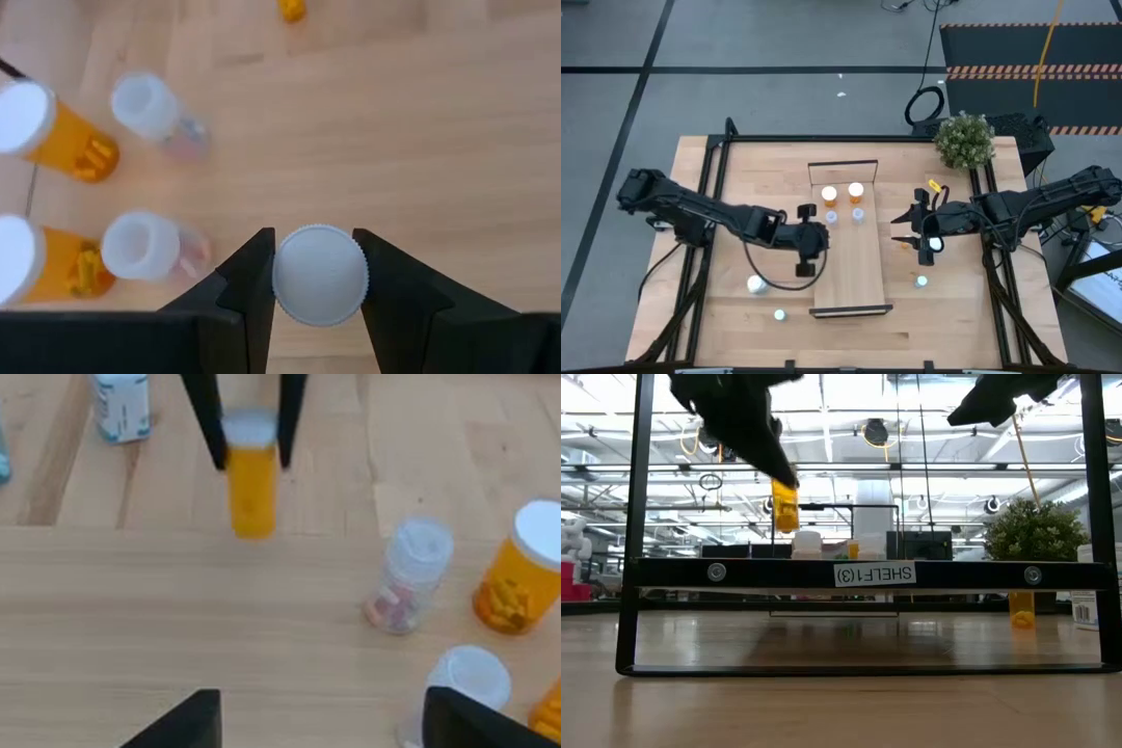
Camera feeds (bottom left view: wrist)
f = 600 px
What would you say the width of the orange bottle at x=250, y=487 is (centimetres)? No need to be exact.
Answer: I'd put it at 2 cm.
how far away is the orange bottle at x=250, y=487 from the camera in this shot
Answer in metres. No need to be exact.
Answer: The orange bottle at x=250, y=487 sits about 0.27 m away.
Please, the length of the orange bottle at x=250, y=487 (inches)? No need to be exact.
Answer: About 2 in, I think.
